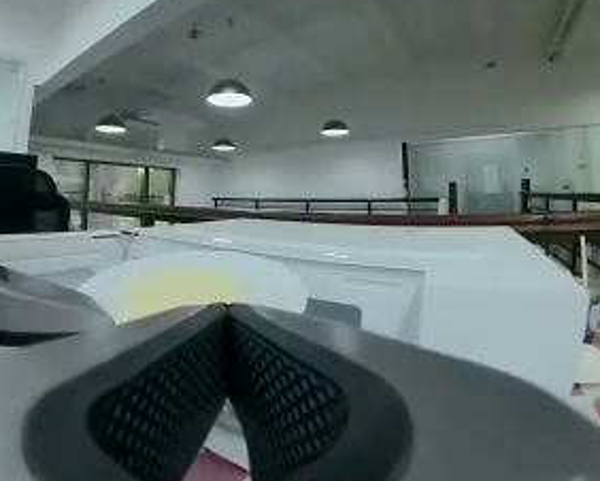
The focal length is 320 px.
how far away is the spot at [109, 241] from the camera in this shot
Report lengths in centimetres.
34.0 centimetres

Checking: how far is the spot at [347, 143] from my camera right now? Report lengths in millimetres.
5594 millimetres

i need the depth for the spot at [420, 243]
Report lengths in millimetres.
312 millimetres

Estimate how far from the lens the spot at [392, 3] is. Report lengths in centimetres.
301.7 centimetres

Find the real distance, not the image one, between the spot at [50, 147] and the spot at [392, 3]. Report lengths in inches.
219.1 inches

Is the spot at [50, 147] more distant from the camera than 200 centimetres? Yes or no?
Yes

